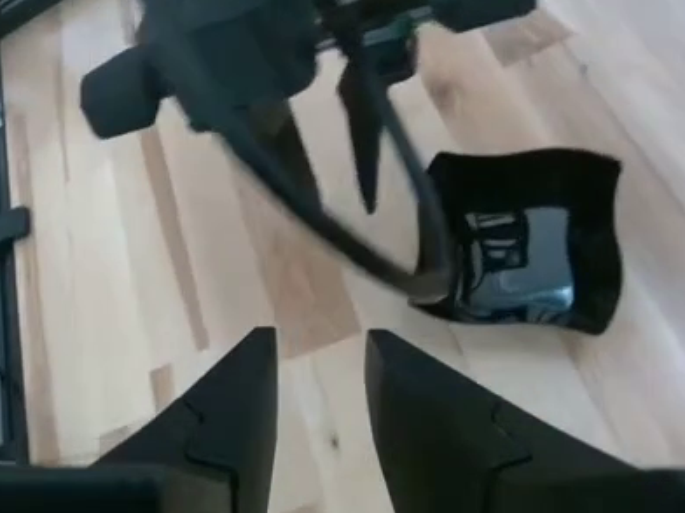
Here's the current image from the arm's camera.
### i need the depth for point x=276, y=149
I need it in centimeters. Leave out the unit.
25.4

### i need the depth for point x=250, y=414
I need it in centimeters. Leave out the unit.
7.0

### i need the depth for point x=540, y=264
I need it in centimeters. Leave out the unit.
29.8

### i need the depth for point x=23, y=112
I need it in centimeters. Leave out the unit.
46.4

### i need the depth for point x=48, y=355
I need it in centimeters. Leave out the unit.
36.9

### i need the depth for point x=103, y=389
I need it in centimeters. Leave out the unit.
34.7

